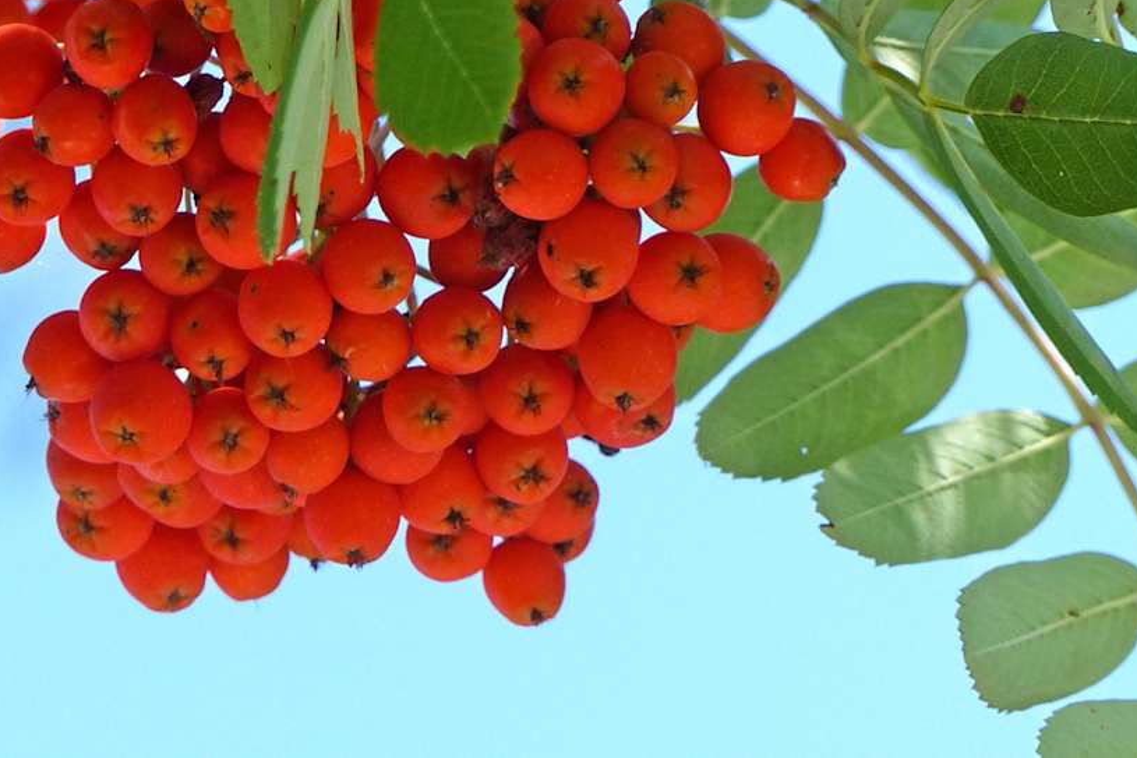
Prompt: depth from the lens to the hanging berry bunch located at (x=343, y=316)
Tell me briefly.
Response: Depth: 33 centimetres.

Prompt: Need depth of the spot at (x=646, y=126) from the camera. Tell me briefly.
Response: 32 centimetres from the camera.

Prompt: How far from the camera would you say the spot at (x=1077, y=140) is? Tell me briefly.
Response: Depth: 29 centimetres.

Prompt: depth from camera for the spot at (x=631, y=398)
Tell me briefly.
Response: It's roughly 33 centimetres from the lens.

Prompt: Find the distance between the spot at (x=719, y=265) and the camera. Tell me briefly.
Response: 33 centimetres, roughly.

